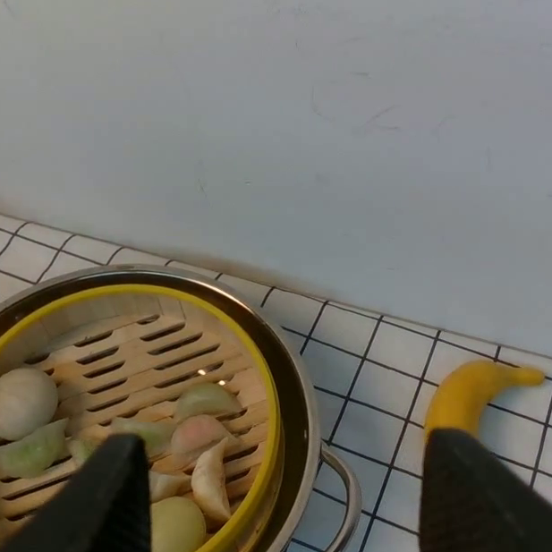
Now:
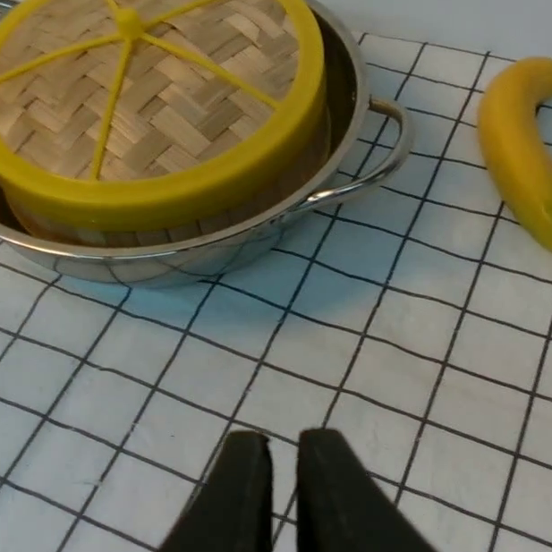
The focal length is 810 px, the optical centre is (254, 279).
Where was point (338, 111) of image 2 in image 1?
[293, 454]
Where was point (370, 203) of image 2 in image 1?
[324, 519]
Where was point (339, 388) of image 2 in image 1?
out of view
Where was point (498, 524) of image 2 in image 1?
out of view
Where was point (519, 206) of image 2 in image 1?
hidden
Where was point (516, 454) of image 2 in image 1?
out of view
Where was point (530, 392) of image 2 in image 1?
out of view
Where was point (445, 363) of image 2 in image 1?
out of view
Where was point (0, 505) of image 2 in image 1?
out of view
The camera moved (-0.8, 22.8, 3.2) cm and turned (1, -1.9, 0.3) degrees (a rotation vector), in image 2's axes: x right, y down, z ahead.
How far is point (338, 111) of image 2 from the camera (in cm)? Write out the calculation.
Match in image 1: (293, 454)
Lens distortion: small
Corrected for the turn = (293, 454) rotated by (-1, 1.9, -0.3) degrees = (321, 469)
Disparity in y = 469 - 111 = 358 px
Pixels from centre = 469 - 279 = 190 px
Depth = (focal length * move down - pixels from centre * move ahead) / disparity = (810 * 22.8 - 190 * 3.2) / 358 = (18468 - 608) / 358 = 17860 / 358 = 49.9 cm
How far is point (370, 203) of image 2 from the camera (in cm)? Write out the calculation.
Match in image 1: (324, 519)
Lens distortion: small
Corrected for the turn = (324, 519) rotated by (-1, 1.9, -0.3) degrees = (353, 535)
Disparity in y = 535 - 203 = 332 px
Pixels from centre = 535 - 279 = 256 px
Depth = (focal length * move down - pixels from centre * move ahead) / disparity = (810 * 22.8 - 256 * 3.2) / 332 = (18468 - 819.2) / 332 = 17648.8 / 332 = 53.2 cm
